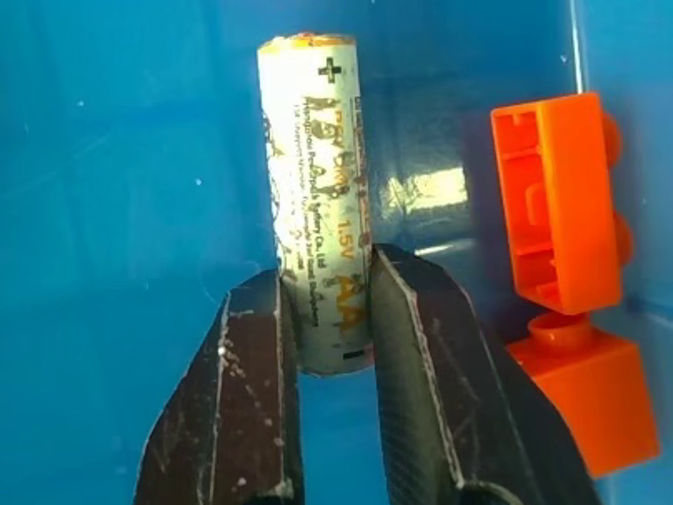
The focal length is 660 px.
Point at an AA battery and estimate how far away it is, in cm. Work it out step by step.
Location: (315, 182)
Opposite edges: (305, 33), (336, 374)
Apparent size = sqrt((336 - 305)^2 + (374 - 33)^2) = 342 px
Physical size: about 5.1 cm
Depth = focal length * physical size / apparent size = 660 * 5.1 / 342 = 9.8 cm
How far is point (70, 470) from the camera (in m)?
0.120
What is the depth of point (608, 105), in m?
0.114
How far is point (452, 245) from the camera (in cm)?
11.9
